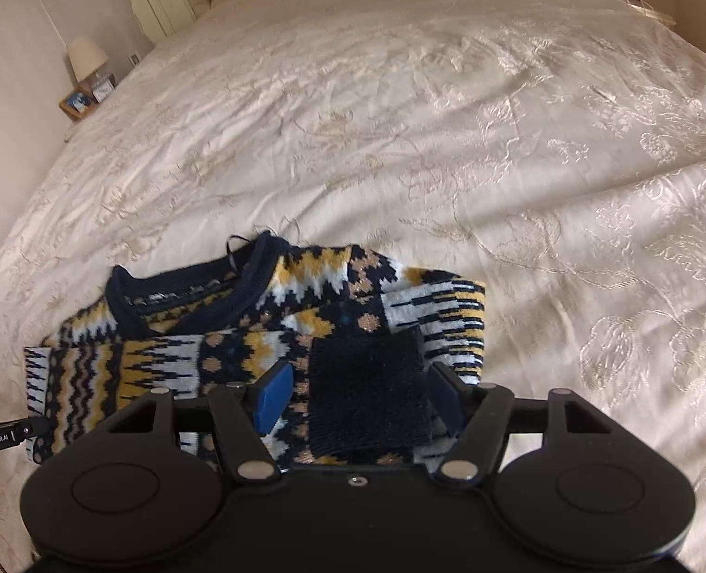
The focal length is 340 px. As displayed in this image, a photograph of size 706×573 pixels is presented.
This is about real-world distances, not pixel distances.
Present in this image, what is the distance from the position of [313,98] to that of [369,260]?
301mm

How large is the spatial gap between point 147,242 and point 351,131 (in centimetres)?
25.6

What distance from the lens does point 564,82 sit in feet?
1.084

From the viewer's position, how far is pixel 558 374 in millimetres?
171

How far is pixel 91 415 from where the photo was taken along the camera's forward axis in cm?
21.7

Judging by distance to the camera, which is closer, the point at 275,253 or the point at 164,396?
the point at 164,396

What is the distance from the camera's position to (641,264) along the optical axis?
0.589 ft

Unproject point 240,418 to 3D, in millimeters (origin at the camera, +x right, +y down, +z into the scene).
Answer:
(-27, 31, 75)

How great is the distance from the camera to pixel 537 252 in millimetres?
215

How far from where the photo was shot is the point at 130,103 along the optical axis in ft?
2.397

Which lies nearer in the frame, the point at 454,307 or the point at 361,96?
the point at 454,307

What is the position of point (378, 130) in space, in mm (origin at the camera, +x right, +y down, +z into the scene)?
(26, -162, 334)

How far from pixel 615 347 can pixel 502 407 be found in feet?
0.488

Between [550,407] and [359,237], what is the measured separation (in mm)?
204

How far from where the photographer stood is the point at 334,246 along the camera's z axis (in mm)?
263

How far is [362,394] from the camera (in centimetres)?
18.5

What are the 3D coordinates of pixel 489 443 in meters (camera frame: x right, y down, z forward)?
(0.029, 0.033, 0.063)

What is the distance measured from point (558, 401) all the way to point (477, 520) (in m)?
0.050

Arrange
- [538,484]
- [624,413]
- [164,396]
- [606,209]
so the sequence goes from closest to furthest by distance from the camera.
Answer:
[538,484], [164,396], [624,413], [606,209]

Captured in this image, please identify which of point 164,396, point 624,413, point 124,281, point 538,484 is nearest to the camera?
point 538,484

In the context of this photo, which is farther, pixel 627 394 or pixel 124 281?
pixel 124 281

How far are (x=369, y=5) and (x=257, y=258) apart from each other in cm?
82.0

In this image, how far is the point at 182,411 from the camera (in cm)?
8.1
